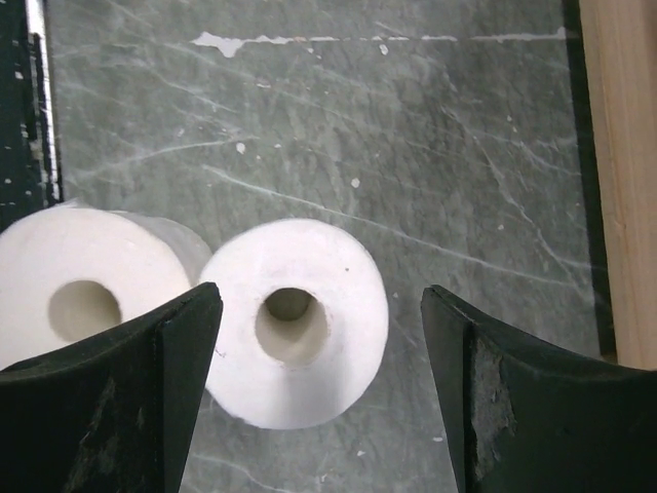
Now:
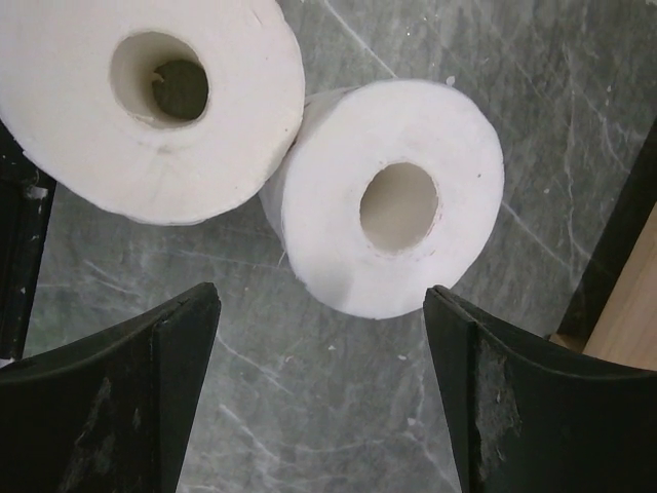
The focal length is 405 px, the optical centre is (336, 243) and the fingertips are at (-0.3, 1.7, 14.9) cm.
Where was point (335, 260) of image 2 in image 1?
[258, 389]
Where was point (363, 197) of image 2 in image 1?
[256, 330]
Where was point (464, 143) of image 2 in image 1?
[319, 252]
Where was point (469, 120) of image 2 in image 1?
[314, 233]
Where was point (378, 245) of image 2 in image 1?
[290, 362]
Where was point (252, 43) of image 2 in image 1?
[135, 259]
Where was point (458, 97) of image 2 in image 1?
[295, 222]
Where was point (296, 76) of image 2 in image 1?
[174, 266]
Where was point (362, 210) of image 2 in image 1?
[262, 339]
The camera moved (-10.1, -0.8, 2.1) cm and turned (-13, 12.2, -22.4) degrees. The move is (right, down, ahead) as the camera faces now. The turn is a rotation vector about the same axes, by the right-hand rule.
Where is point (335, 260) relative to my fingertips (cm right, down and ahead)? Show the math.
Match in image 1: (258, 389)
Lens distortion: small
Corrected for the turn = (258, 389) rotated by (13, -12.2, 22.4) degrees = (136, 242)
Parallax in x = 136 - 335 = -199 px
Pixels from centre = 136 - 336 = -200 px
Depth = (focal length * move right - pixels from centre * move ahead) / parallax = (405 * (-10.1) - (-200) * 2.1) / (-199) = (-4090.5 - (-420)) / (-199) = -3670.5 / (-199) = 18.4 cm
Right of the camera = (x - centre x) * depth / focal length = (335 - 336) * 18.4 / 405 = 0.0 cm
Down from the camera = (y - centre y) * depth / focal length = (260 - 243) * 18.4 / 405 = 0.8 cm
Offset = (right, down, depth) - fingertips = (0.0, 0.8, 18.4) - (-0.3, 1.7, 14.9) = (0.3, -0.9, 3.5) cm
Between the fingers? no
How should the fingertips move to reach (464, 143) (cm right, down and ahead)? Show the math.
Match in image 1: (319, 252)
Lens distortion: small
Corrected for the turn = (319, 252) rotated by (13, -12.2, 22.4) degrees = (247, 135)
Parallax in x = 247 - 464 = -217 px
Pixels from centre = 247 - 336 = -89 px
Depth = (focal length * move right - pixels from centre * move ahead) / parallax = (405 * (-10.1) - (-89) * 2.1) / (-217) = (-4090.5 - (-186.9)) / (-217) = -3903.6 / (-217) = 18.0 cm
Right of the camera = (x - centre x) * depth / focal length = (464 - 336) * 18.0 / 405 = 5.7 cm
Down from the camera = (y - centre y) * depth / focal length = (143 - 243) * 18.0 / 405 = -4.4 cm
Offset = (right, down, depth) - fingertips = (5.7, -4.4, 18.0) - (-0.3, 1.7, 14.9) = (6.0, -6.1, 3.1) cm
Between the fingers? no
